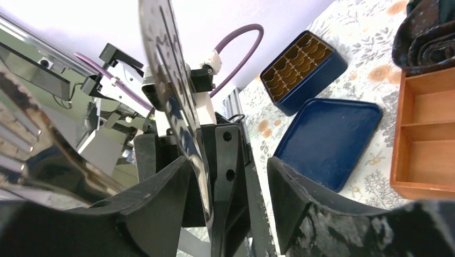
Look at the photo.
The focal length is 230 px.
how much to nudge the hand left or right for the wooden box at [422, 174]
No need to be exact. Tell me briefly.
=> Roughly 262 mm to the right for the wooden box.
